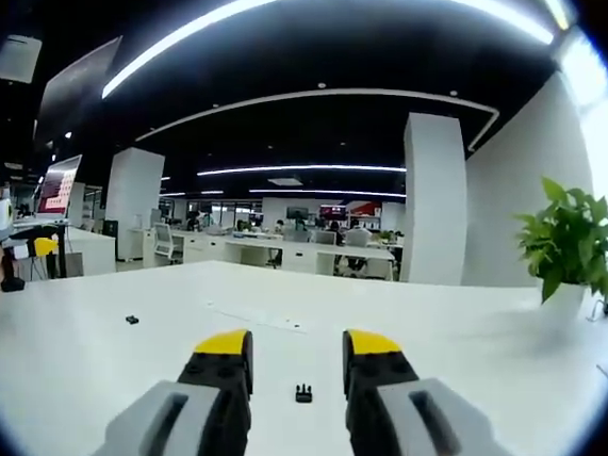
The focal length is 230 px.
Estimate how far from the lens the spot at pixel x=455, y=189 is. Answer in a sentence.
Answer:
It's 2.26 metres away.
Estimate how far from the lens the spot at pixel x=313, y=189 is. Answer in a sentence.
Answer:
It's 4.46 metres away.
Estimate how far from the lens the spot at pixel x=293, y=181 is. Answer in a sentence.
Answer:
It's 4.33 metres away.
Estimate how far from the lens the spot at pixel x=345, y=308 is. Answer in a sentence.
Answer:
It's 0.58 metres away.
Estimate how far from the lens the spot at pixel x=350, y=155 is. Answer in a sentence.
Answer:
It's 4.07 metres away.
